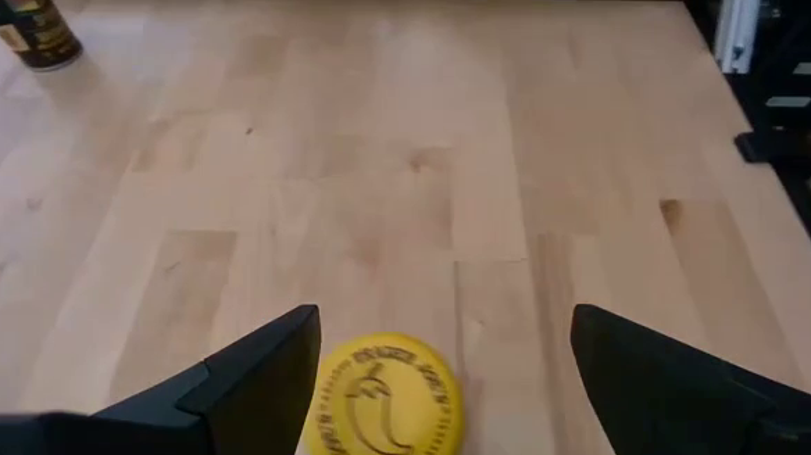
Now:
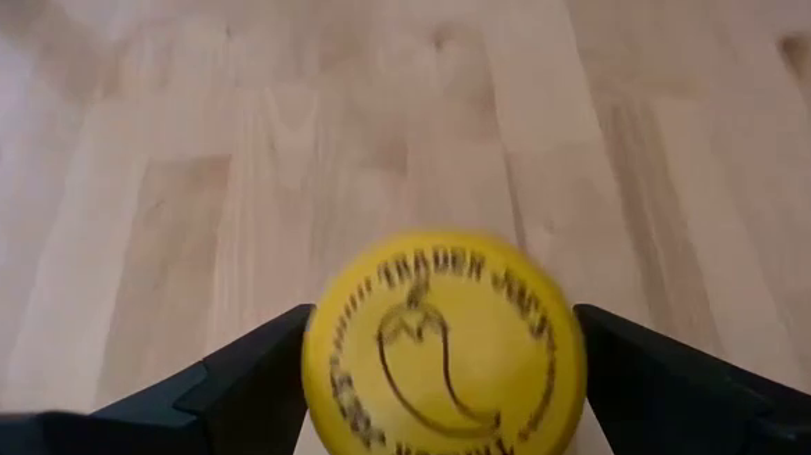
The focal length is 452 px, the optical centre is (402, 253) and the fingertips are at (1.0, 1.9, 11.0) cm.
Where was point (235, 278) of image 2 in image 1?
[230, 336]
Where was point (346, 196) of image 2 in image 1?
[328, 278]
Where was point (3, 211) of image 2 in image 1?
[37, 254]
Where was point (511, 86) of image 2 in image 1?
[466, 209]
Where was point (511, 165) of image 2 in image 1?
[458, 271]
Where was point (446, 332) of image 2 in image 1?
[389, 396]
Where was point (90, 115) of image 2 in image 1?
[124, 183]
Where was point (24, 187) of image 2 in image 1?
[58, 237]
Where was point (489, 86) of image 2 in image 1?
[449, 207]
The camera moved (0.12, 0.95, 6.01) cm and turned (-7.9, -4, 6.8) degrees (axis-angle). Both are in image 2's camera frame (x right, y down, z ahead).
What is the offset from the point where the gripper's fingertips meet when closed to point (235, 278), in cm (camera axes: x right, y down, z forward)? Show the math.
Same point in image 1: (230, 336)
Lens distortion: small
Corrected for the turn = (230, 336) rotated by (7.9, 4, -6.8) degrees = (275, 289)
Disparity in x = 275 - 235 = 40 px
Pixels from centre = 275 - 402 = -127 px
Depth = (focal length * move right - pixels from centre * move ahead) / disparity = (452 * 0.12 - (-127) * 6.01) / 40 = (54.24 - (-763.27)) / 40 = 817.51 / 40 = 20.4 cm
Right of the camera = (x - centre x) * depth / focal length = (235 - 402) * 20.4 / 452 = -7.5 cm
Down from the camera = (y - centre y) * depth / focal length = (278 - 253) * 20.4 / 452 = 1.1 cm
Offset = (right, down, depth) - fingertips = (-7.5, 1.1, 20.4) - (1.0, 1.9, 11.0) = (-8.5, -0.8, 9.4) cm
Between the fingers? no
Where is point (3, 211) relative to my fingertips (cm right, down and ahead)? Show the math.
Same point in image 1: (37, 254)
Lens distortion: small
Corrected for the turn = (37, 254) rotated by (7.9, 4, -6.8) degrees = (84, 233)
Disparity in x = 84 - 3 = 81 px
Pixels from centre = 84 - 402 = -318 px
Depth = (focal length * move right - pixels from centre * move ahead) / disparity = (452 * 0.12 - (-318) * 6.01) / 81 = (54.24 - (-1911.18)) / 81 = 1965.42 / 81 = 24.3 cm
Right of the camera: about -21.8 cm
Down from the camera: about -2.3 cm
Offset = (right, down, depth) - fingertips = (-21.8, -2.3, 24.3) - (1.0, 1.9, 11.0) = (-22.8, -4.2, 13.3) cm
Between the fingers? no
